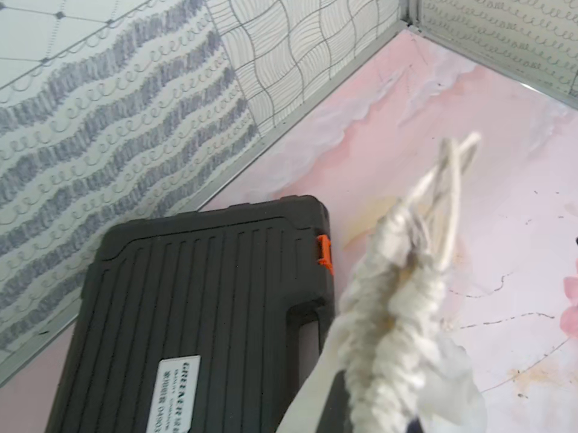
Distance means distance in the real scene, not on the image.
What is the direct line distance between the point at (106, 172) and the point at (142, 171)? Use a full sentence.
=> A straight line from the point at (106, 172) to the point at (142, 171) would be 4.5 cm long.
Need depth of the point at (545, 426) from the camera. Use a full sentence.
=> The camera sees the point at (545, 426) at a depth of 39.8 cm.
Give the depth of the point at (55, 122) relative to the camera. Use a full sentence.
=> The estimated depth of the point at (55, 122) from the camera is 47.2 cm.
